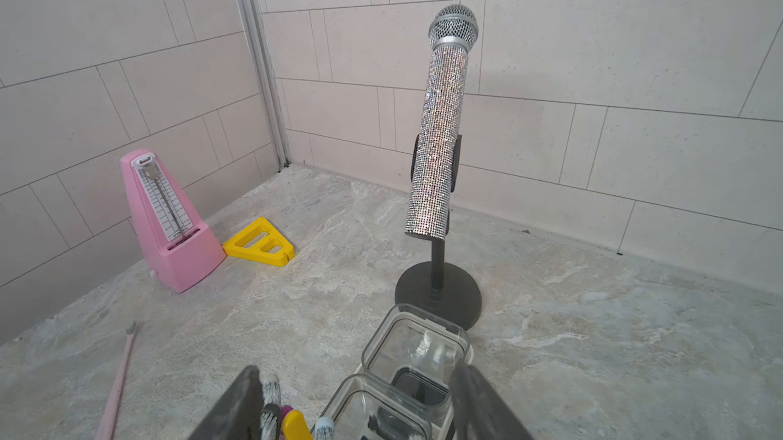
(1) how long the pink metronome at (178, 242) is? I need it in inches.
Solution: 7.9 inches
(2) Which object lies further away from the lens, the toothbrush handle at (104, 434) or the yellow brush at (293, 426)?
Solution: The toothbrush handle
